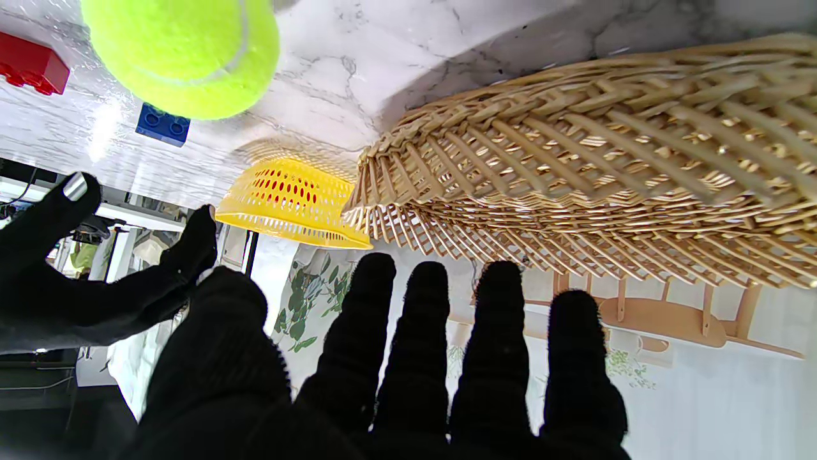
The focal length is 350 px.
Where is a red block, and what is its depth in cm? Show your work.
Position in the image: (32, 66)
Edges: (25, 84), (37, 44)
Span in pixels = √((37 - 25)² + (84 - 44)²) = 42 px
Real span ≈ 2.8 cm
Depth = focal length · real span / span in pixels = 350 · 2.8 / 42 = 23.3 cm
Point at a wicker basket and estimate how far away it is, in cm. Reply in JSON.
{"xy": [620, 167], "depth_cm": 11.7}
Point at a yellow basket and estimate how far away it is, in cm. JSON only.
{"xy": [284, 200], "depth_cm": 33.4}
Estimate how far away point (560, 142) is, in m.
0.130
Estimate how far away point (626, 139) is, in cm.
11.8
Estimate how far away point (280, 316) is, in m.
1.150
